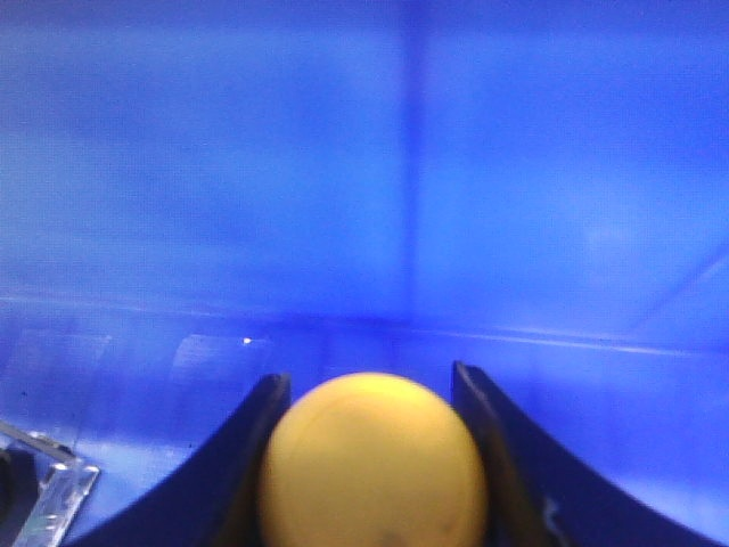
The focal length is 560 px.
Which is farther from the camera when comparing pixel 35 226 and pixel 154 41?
pixel 35 226

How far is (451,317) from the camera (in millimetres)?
159

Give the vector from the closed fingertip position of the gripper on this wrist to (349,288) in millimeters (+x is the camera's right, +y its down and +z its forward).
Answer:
(-6, -25, 31)

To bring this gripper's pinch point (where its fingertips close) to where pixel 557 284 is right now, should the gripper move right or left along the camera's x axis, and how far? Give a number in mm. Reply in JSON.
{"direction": "right", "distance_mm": 45}

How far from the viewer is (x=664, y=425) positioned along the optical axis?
0.503 ft

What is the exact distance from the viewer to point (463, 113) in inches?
3.37

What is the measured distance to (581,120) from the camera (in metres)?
0.09

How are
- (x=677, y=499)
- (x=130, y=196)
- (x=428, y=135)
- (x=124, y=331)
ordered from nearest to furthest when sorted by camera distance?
(x=428, y=135) < (x=130, y=196) < (x=677, y=499) < (x=124, y=331)

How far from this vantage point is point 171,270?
0.15 meters

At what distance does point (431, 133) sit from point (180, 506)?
0.07 meters

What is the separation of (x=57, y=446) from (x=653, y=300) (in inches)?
6.54

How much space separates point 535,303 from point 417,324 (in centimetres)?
3.6

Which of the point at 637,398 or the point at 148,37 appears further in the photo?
the point at 637,398

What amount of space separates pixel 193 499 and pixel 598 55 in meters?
0.08

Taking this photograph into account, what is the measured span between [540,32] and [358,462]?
68 millimetres

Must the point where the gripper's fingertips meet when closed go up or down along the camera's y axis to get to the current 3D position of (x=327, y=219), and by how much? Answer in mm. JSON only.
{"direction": "up", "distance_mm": 41}

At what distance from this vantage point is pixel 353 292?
15.1cm

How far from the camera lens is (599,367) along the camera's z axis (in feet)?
0.53

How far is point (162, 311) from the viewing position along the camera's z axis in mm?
175

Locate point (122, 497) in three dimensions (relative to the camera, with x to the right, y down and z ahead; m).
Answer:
(-0.069, 0.066, 0.157)

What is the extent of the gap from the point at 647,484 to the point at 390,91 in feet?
0.42

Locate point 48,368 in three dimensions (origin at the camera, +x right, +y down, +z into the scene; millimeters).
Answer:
(-98, 33, 172)

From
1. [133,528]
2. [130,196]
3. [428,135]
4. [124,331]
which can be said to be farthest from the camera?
[124,331]

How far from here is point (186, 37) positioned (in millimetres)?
78

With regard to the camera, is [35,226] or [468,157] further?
[35,226]

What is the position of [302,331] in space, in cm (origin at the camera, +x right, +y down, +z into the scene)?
(-2.0, 2.1, 17.0)

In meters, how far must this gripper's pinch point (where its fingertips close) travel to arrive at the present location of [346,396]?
0.02
